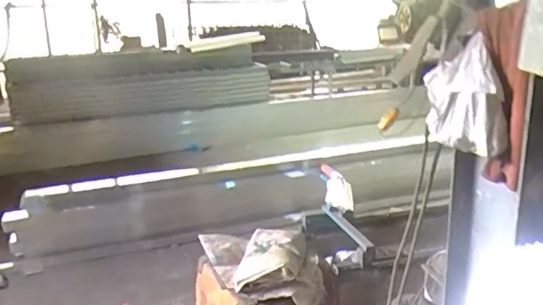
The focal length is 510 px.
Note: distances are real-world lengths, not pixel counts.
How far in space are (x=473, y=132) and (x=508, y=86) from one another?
0.125 metres

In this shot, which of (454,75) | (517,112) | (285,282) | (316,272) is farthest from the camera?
(316,272)

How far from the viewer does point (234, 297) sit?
1957 millimetres

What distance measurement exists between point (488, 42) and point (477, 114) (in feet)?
0.554

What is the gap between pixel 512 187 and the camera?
116.2 cm

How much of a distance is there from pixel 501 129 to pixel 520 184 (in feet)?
0.424

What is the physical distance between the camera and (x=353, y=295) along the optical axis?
2172 mm

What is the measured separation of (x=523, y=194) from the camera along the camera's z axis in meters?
1.143

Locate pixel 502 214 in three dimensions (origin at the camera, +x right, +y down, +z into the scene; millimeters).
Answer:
(551, 147, 1226)

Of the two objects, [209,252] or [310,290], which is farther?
[209,252]

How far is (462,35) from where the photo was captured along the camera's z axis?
124.2cm

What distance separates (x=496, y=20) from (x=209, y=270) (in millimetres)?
1552

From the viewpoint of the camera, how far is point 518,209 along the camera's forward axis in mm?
1157

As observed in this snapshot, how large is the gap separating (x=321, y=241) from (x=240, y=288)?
779 millimetres

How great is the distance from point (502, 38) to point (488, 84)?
0.108 metres

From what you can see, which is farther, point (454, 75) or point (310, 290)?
point (310, 290)

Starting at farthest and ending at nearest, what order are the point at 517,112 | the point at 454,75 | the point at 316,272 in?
the point at 316,272 > the point at 454,75 > the point at 517,112

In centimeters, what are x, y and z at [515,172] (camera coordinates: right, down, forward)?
(54.1, 4.5, 114.1)

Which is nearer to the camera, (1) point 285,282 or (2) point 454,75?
(2) point 454,75

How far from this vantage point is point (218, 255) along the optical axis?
2306mm

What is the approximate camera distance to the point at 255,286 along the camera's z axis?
1.937 m

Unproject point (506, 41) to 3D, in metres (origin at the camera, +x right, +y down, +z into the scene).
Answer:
(0.523, -0.248, 1.146)

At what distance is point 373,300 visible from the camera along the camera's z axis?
222.2cm
